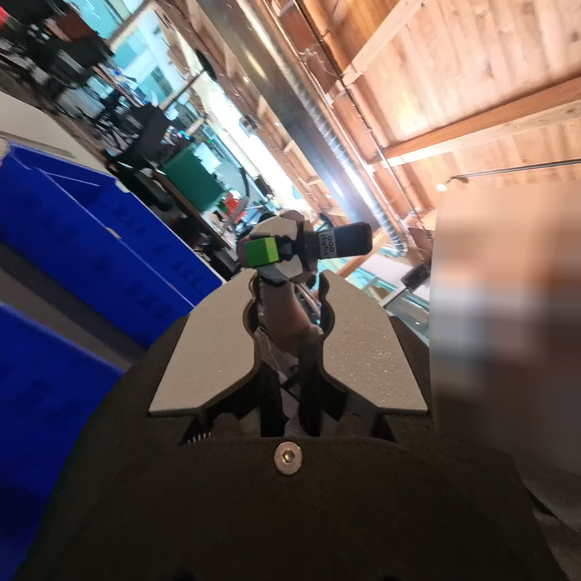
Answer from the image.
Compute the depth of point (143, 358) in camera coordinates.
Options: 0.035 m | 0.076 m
0.076 m

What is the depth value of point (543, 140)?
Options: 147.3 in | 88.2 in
88.2 in

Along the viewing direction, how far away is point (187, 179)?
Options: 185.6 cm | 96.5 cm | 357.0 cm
185.6 cm

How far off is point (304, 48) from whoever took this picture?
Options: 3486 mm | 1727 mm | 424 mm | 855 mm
3486 mm

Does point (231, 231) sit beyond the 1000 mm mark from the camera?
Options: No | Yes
Yes

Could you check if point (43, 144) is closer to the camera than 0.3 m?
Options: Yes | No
No

